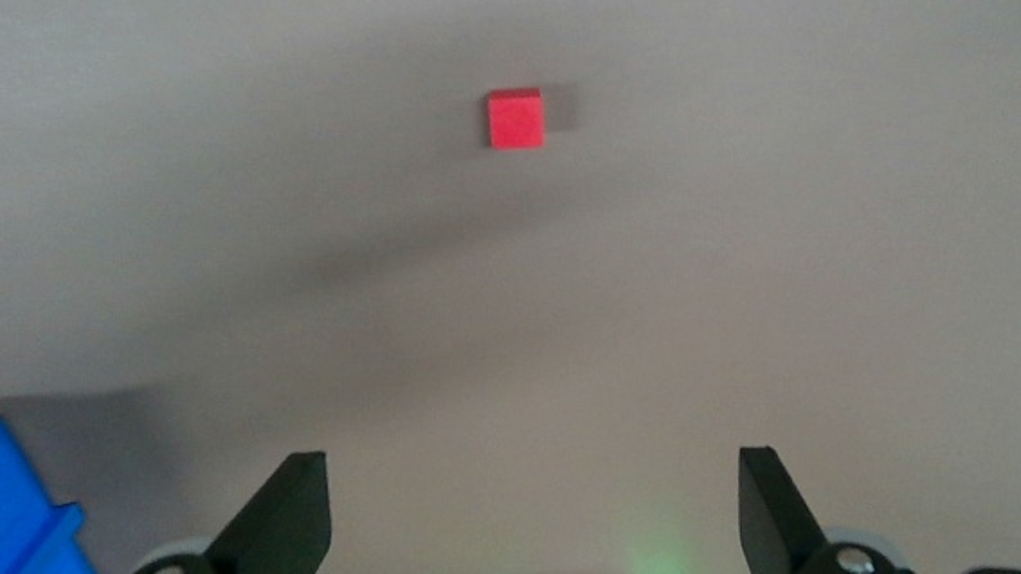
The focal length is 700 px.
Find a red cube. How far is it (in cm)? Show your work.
Position in the image: (514, 108)
Edge pixels: (514, 91), (518, 148)
Size in the image = √((518 - 514)² + (148 - 91)²) = 57 px
Real size ≈ 4.0 cm
Depth = focal length × real size / size in the image = 700 × 4.0 / 57 = 49.1 cm
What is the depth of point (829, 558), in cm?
10.5
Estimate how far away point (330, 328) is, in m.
0.558
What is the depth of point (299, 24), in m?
0.475
